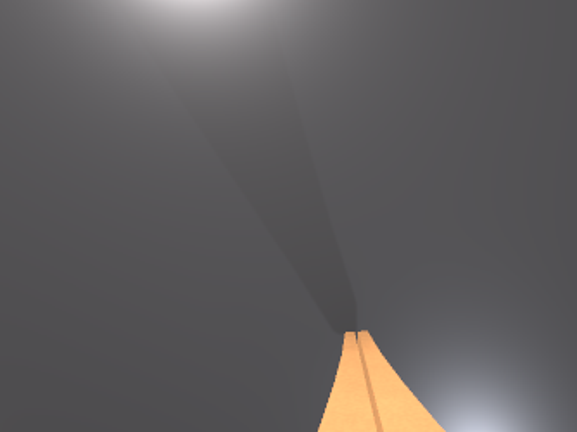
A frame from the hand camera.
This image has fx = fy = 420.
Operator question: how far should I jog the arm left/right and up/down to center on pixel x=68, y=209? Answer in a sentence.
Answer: Pointing the fingers straight at pixel x=68, y=209 calls for a shift of 8.0 centimeters left and 3.4 centimeters up.
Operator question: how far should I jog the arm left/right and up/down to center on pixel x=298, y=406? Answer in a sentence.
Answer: Pointing the fingers straight at pixel x=298, y=406 calls for a shift of 1.5 centimeters left and 2.3 centimeters down.
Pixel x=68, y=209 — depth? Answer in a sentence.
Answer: The estimated depth of pixel x=68, y=209 from the camera is 10.4 centimeters.
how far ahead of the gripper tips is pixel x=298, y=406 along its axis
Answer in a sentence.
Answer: Counting only the direction the gripper points, pixel x=298, y=406 is ahead of the jaw tips by 0.5 centimeters.
